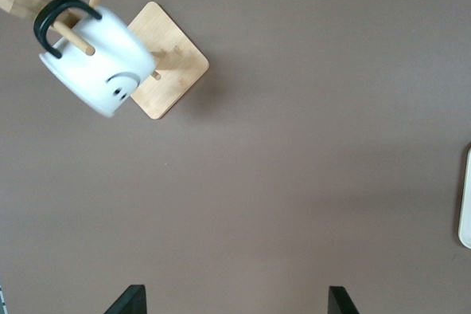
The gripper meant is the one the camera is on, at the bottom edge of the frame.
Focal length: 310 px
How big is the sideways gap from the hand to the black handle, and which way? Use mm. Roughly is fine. left by 180
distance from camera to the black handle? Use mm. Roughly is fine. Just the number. 296
